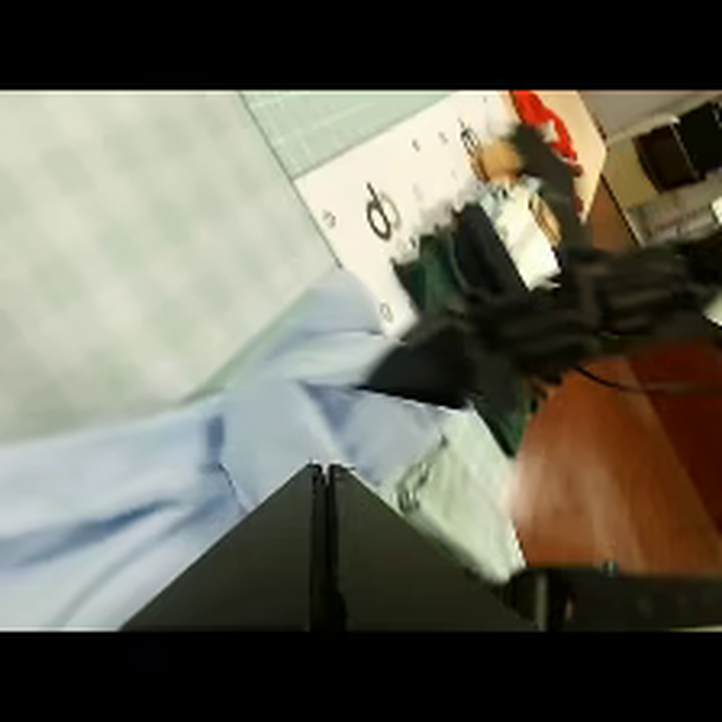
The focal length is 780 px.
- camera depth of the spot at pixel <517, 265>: 136.1 cm.
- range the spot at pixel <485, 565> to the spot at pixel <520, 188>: 89.0 cm.
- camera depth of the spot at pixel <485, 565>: 85.0 cm.
